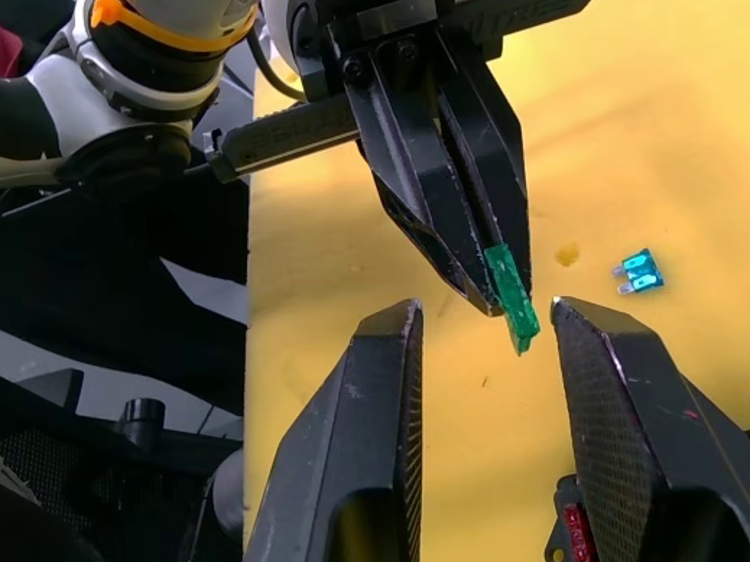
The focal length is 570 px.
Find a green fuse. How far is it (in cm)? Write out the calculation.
Pixel: (518, 304)
Endpoints: (497, 244), (529, 344)
Size in the image = √((529 - 497)² + (344 - 244)²) = 105 px
True size ≈ 1.9 cm
Distance from the camera = focal length × true size / size in the image = 570 × 1.9 / 105 = 10.3 cm
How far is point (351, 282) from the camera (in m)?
0.301
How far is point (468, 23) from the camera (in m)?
0.139
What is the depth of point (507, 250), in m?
0.104
